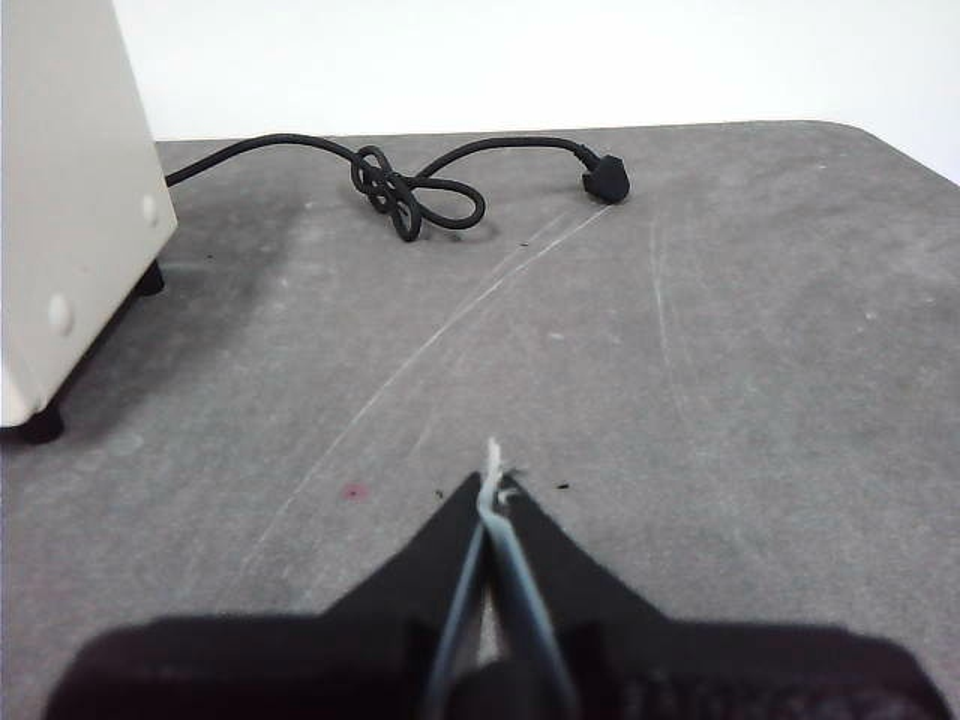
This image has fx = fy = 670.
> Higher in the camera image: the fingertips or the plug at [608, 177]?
The plug at [608, 177].
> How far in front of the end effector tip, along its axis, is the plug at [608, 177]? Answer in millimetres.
435 mm.
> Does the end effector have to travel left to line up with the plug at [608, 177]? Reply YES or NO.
NO.
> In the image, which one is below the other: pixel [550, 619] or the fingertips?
Pixel [550, 619].
